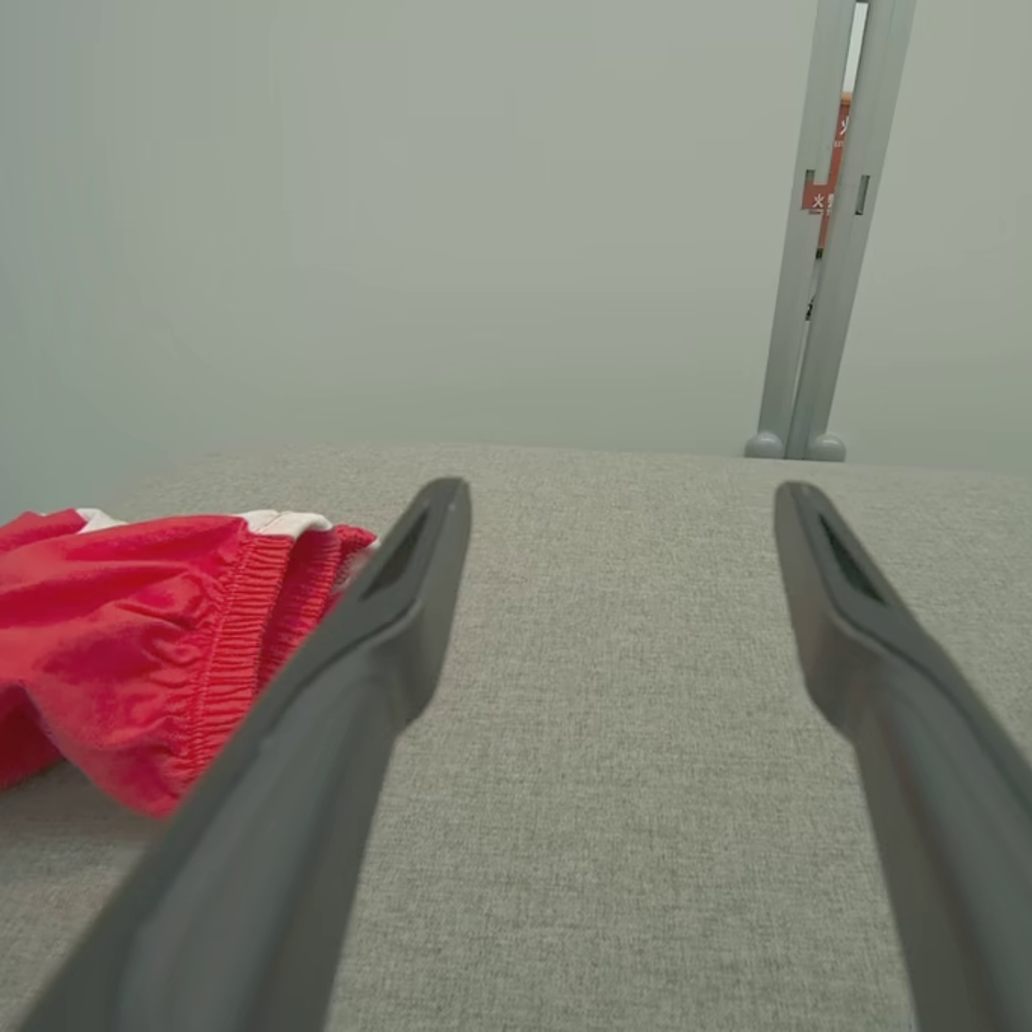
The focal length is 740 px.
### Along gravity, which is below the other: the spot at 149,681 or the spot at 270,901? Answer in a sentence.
The one that's lower is the spot at 149,681.

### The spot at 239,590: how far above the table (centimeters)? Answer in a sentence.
Measured up from the table, the spot at 239,590 is at 5.0 cm.

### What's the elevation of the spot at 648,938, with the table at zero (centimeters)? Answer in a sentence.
The spot at 648,938 is 0.0 cm above the table.

